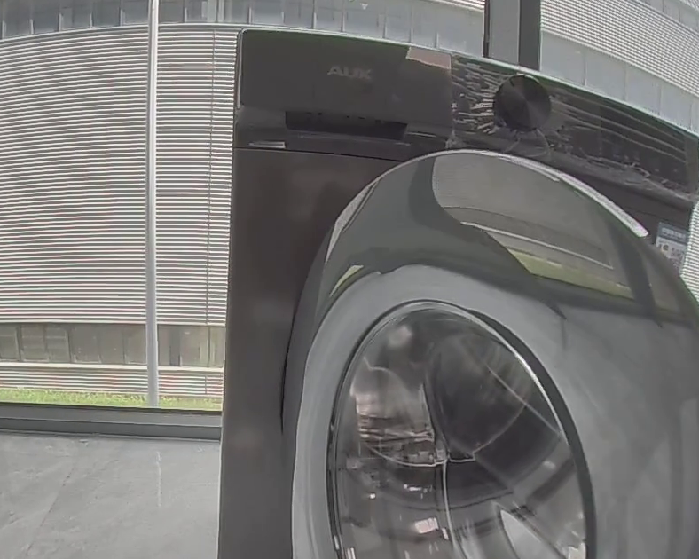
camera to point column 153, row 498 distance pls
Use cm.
Around 91.3 centimeters
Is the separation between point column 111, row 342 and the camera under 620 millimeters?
No
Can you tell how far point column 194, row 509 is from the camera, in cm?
Around 90.2 centimeters
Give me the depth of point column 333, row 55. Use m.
Around 0.464 meters
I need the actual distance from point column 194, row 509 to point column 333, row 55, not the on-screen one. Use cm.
Around 91.6 centimeters
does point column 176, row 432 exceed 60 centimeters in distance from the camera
Yes
